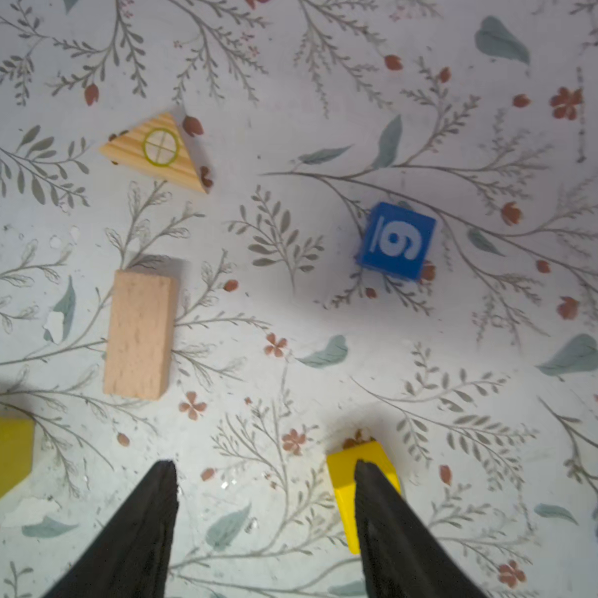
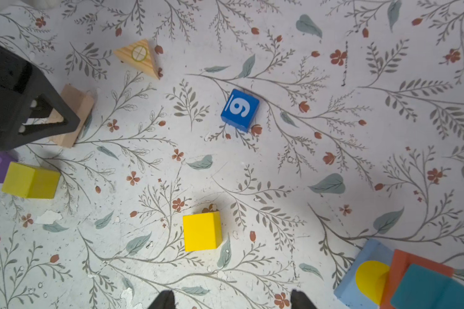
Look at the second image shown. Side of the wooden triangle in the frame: left.
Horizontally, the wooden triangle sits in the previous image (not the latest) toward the left.
